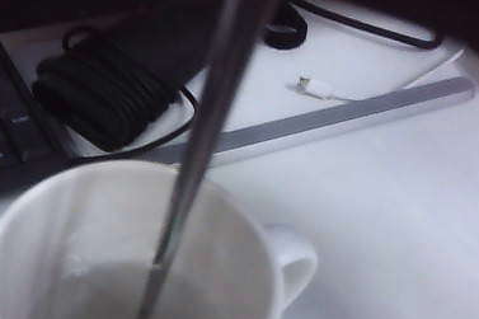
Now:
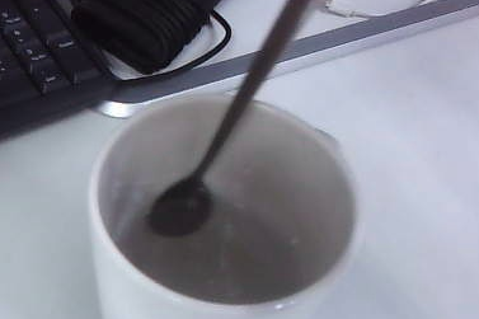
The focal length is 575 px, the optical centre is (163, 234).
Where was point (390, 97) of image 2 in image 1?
[364, 186]
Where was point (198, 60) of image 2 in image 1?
[164, 138]
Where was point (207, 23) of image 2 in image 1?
[177, 101]
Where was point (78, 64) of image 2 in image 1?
[29, 140]
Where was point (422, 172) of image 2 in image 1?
[393, 270]
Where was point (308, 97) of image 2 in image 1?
[276, 182]
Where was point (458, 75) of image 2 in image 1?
[438, 165]
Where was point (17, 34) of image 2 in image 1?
out of view
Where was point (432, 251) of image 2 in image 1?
out of view
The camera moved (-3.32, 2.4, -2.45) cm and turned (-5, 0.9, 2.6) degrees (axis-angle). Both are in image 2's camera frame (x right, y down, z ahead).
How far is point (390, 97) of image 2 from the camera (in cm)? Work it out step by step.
Match in image 1: (364, 186)
Lens distortion: small
With the camera's turn undone = (364, 186) rotated by (5, -0.9, -2.6) degrees = (353, 126)
Disparity in x = 353 − 390 = -37 px
Pixels from centre = 353 − 163 = 190 px
Depth = (focal length × move right − pixels from centre × move ahead) / disparity = (575 × (-3.32) − 190 × (-2.45)) / (-37) = (-1909 − (-465.5)) / (-37) = -1443.5 / (-37) = 39.0 cm
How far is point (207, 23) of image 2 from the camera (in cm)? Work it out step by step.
Match in image 1: (177, 101)
Lens distortion: small
With the camera's turn undone = (177, 101) rotated by (5, -0.9, -2.6) degrees = (161, 47)
Disparity in x = 161 − 207 = -46 px
Pixels from centre = 161 − 163 = -2 px
Depth = (focal length × move right − pixels from centre × move ahead) / disparity = (575 × (-3.32) − (-2) × (-2.45)) / (-46) = (-1909 − 4.9) / (-46) = -1913.9 / (-46) = 41.6 cm
